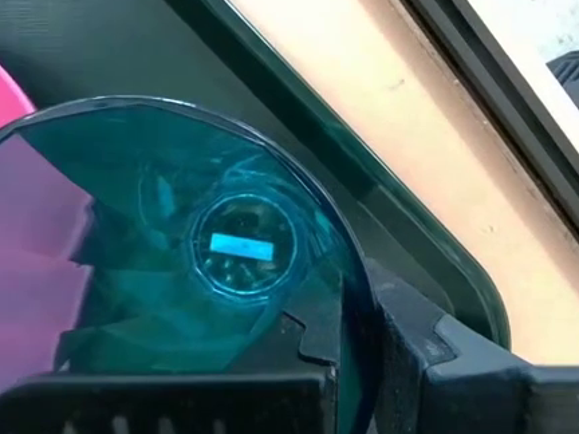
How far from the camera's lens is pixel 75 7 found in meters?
0.227

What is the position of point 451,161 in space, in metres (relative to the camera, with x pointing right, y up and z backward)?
(0.086, 0.030, -0.227)

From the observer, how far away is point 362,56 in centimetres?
22.1

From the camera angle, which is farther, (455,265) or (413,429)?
(455,265)

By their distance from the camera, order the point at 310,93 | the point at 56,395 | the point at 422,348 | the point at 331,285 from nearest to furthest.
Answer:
the point at 56,395
the point at 422,348
the point at 331,285
the point at 310,93

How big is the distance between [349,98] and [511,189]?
100mm

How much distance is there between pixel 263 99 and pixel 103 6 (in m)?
0.096

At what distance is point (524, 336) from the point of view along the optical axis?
0.234m

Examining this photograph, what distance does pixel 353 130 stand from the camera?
20.6cm

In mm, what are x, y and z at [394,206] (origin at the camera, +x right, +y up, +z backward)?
(51, 5, -210)

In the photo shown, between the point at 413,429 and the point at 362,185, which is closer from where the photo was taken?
the point at 413,429

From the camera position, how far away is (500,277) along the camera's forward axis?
0.761 ft

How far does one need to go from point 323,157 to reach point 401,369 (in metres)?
0.160

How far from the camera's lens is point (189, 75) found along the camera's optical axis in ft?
0.744

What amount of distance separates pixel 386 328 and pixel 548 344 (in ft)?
0.690

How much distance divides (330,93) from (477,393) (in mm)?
194

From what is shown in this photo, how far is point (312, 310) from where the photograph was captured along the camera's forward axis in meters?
0.076

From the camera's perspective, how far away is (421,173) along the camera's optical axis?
0.227 metres

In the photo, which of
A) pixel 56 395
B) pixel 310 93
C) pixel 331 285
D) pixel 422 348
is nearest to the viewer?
pixel 56 395

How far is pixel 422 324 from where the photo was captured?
2.79 inches

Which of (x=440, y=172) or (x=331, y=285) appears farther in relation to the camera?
(x=440, y=172)

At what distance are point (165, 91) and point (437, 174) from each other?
0.486 ft

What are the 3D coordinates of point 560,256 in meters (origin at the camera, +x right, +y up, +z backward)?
(0.149, -0.022, -0.230)
